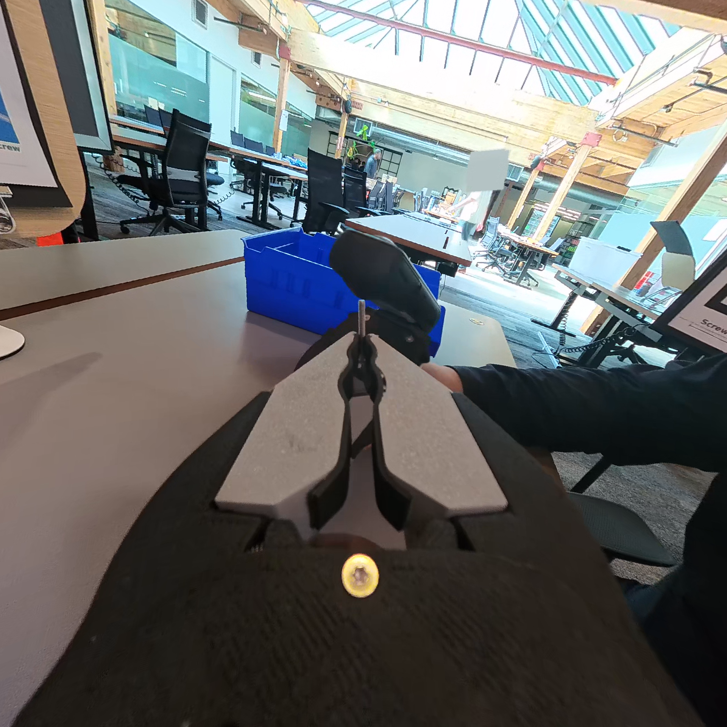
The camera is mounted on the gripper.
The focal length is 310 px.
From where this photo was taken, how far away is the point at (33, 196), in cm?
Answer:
22.6 centimeters
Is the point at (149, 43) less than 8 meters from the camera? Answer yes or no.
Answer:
yes
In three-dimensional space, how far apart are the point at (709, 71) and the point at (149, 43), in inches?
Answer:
302.6 inches
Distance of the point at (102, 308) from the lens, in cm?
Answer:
36.2 centimeters
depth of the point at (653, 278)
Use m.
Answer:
3.138 meters
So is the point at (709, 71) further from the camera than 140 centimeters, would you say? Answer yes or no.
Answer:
yes
